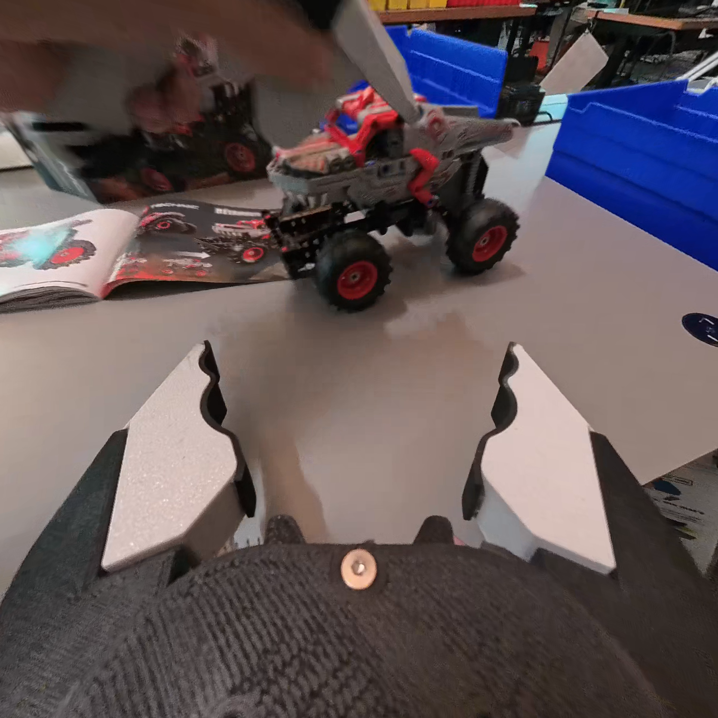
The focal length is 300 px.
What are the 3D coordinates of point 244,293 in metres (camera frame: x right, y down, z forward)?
(-0.093, -0.053, 0.246)

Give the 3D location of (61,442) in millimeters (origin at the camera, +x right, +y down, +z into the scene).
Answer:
(-166, 47, 168)

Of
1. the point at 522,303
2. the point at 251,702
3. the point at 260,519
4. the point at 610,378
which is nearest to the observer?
the point at 251,702

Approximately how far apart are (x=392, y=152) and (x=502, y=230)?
4.17 inches

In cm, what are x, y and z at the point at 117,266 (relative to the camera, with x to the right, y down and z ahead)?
(-19.6, -7.6, 24.5)

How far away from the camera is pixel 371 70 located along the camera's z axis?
12.4 centimetres

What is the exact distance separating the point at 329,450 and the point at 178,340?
13.8 cm

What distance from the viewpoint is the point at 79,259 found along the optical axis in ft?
0.831

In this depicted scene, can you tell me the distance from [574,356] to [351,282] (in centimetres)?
16.1

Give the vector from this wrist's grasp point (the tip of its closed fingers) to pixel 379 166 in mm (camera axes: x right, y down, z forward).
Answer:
(12, -100, 26)

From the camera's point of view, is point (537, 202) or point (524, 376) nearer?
point (524, 376)

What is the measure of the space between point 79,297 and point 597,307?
16.24 inches

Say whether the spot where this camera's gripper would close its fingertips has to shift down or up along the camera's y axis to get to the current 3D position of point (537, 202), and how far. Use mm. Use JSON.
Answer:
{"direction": "up", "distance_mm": 165}

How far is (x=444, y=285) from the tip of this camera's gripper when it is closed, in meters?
0.132

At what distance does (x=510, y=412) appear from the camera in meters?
0.091

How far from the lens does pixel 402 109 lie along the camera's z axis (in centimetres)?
14.6

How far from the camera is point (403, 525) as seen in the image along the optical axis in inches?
5.65

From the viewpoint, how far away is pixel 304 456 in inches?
6.48

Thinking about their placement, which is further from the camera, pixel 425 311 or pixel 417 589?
pixel 425 311

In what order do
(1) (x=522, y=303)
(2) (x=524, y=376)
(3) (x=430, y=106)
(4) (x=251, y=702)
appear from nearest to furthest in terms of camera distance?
(4) (x=251, y=702) → (2) (x=524, y=376) → (3) (x=430, y=106) → (1) (x=522, y=303)

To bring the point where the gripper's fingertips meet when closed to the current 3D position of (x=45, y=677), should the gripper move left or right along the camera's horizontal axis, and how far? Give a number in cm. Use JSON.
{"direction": "left", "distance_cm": 4.3}

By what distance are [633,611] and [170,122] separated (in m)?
0.215

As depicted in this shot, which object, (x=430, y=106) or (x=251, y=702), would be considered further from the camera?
(x=430, y=106)

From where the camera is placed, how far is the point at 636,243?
29.0 cm

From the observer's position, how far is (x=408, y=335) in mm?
219

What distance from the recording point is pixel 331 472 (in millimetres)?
159

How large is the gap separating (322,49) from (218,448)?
0.145m
